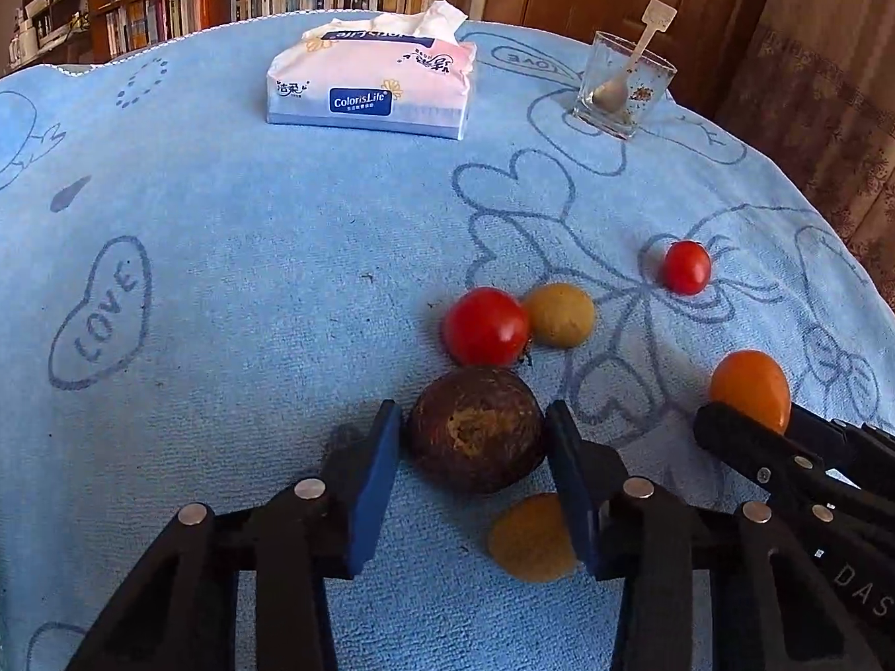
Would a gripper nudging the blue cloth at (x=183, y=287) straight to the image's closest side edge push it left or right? left
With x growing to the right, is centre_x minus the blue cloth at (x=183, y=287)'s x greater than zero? yes
